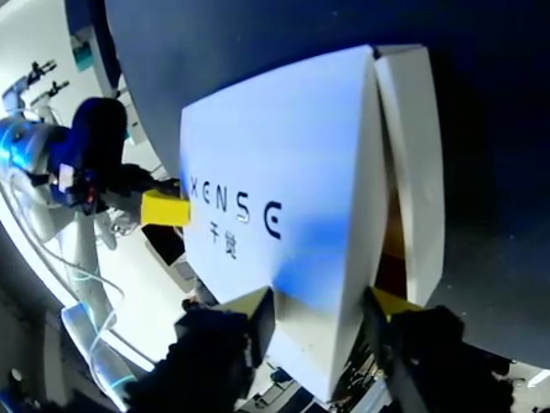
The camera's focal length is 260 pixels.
As for point 401,82 and point 477,257, the farther away is point 477,257.
The depth gap between point 250,258 and the farther point 126,311 is 2.832 meters.
The segment joining point 477,257 and point 250,258 has a length of 0.128 meters.
